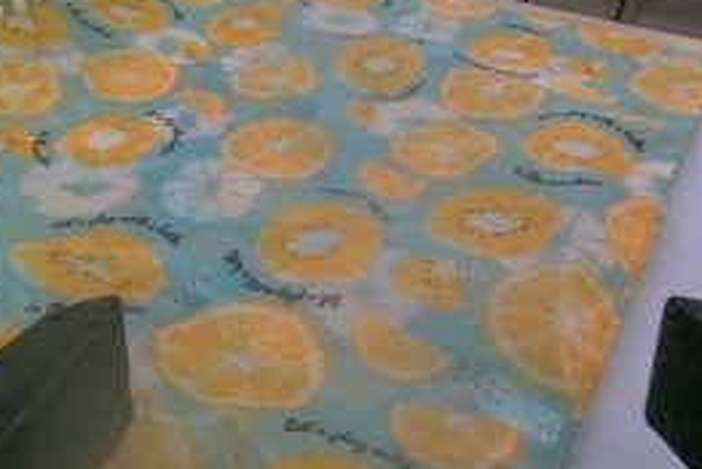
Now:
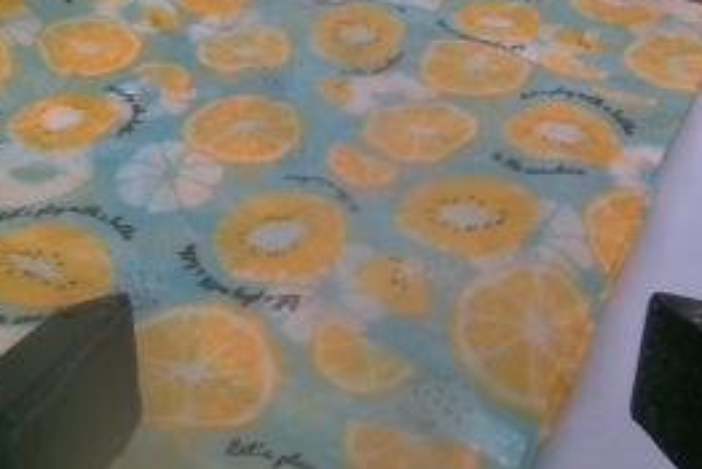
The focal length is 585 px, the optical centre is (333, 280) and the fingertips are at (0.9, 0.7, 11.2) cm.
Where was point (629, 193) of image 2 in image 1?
[644, 202]
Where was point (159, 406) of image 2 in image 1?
[217, 389]
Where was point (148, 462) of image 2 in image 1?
[211, 438]
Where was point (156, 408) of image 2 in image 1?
[215, 391]
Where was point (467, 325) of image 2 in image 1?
[501, 318]
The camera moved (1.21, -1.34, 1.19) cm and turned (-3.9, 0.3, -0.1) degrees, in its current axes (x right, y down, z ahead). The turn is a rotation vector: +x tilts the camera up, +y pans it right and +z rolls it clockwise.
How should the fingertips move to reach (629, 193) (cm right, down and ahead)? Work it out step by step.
In image 1: (644, 202)
Lens distortion: small
Corrected for the turn = (644, 202) rotated by (3.9, -0.3, 0.1) degrees = (644, 162)
Shift in y = 162 − 193 = -31 px
Pixels from centre = 162 − 280 = -118 px
Depth = (focal length × move down − pixels from centre × move ahead) ÷ shift = (585 × (-1.34) − (-118) × 1.19) ÷ (-31) = (-783.9 − (-140.42)) ÷ (-31) = -643.48 ÷ (-31) = 20.8 cm
Right of the camera = (x − centre x) × depth ÷ focal length = (629 − 333) × 20.8 ÷ 585 = 10.5 cm
Down from the camera = (y − centre y) × depth ÷ focal length = (193 − 280) × 20.8 ÷ 585 = -3.1 cm
From the fingertips = (right, down, depth) − fingertips = (10.5, -3.1, 20.8) − (0.9, 0.7, 11.2) = (9.6, -3.8, 9.6) cm
Between the fingers? no
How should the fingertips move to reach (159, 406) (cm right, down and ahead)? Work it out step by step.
In image 1: (217, 389)
Lens distortion: small
Corrected for the turn = (217, 389) rotated by (3.9, -0.3, 0.1) degrees = (215, 348)
Shift in y = 348 − 406 = -58 px
Pixels from centre = 348 − 280 = 68 px
Depth = (focal length × move down − pixels from centre × move ahead) ÷ shift = (585 × (-1.34) − 68 × 1.19) ÷ (-58) = (-783.9 − 80.92) ÷ (-58) = -864.82 ÷ (-58) = 14.9 cm
Right of the camera = (x − centre x) × depth ÷ focal length = (159 − 333) × 14.9 ÷ 585 = -4.4 cm
Down from the camera = (y − centre y) × depth ÷ focal length = (406 − 280) × 14.9 ÷ 585 = 3.2 cm
From the fingertips = (right, down, depth) − fingertips = (-4.4, 3.2, 14.9) − (0.9, 0.7, 11.2) = (-5.3, 2.5, 3.7) cm
Between the fingers? no
